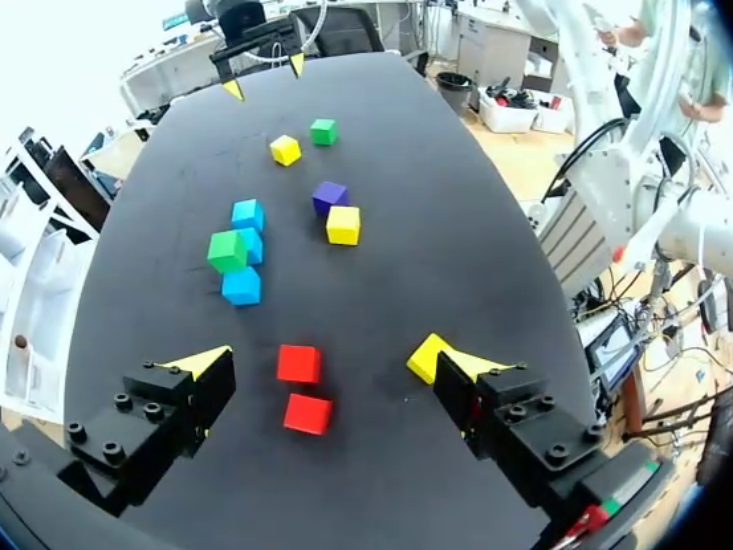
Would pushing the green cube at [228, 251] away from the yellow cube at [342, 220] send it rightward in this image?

no

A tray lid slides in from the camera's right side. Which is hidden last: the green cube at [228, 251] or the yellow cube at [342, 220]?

the green cube

